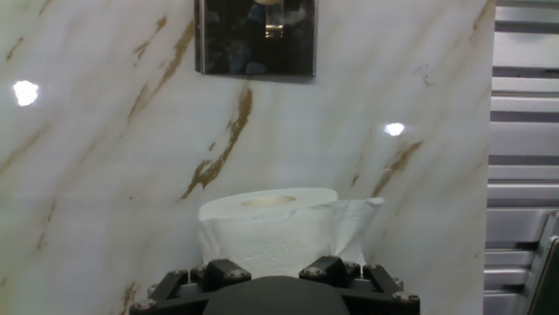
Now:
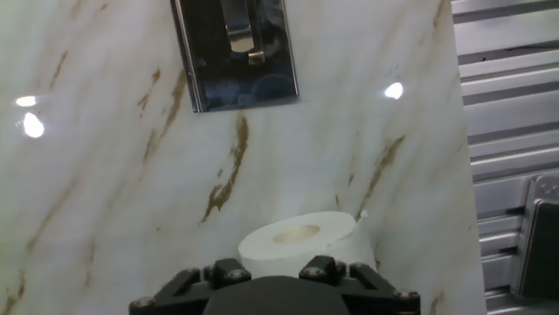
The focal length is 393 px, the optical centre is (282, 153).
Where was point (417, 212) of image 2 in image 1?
[421, 228]
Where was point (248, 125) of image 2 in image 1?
[252, 98]
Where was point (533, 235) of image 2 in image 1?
[544, 275]
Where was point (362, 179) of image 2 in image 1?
[368, 182]
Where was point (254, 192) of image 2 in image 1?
[246, 175]
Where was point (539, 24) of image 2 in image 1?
out of view
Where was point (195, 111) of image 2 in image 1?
[197, 71]
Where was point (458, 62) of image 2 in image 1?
[493, 73]
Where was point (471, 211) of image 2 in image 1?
[480, 238]
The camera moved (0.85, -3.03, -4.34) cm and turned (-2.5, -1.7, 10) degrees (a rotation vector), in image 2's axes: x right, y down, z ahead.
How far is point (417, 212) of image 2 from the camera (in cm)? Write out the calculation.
Match in image 1: (421, 228)
Lens distortion: small
Without the rotation = (421, 228) rotated by (2.5, 1.7, -10) degrees = (443, 185)
Shift in y = 185 - 212 = -27 px
Pixels from centre = 185 - 153 = 32 px
Depth = (focal length · move down - pixels from centre · move ahead) / shift = (393 · (-3.03) - 32 · (-4.34)) / (-27) = (-1190.79 - (-138.88)) / (-27) = -1051.91 / (-27) = 39.0 cm
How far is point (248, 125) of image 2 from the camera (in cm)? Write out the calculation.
Match in image 1: (252, 98)
Lens distortion: small
Without the rotation = (252, 98) rotated by (2.5, 1.7, -10) degrees = (253, 86)
Shift in y = 86 - 125 = -39 px
Pixels from centre = 86 - 153 = -67 px
Depth = (focal length · move down - pixels from centre · move ahead) / shift = (393 · (-3.03) - (-67) · (-4.34)) / (-39) = (-1190.79 - 290.78) / (-39) = -1481.57 / (-39) = 38.0 cm
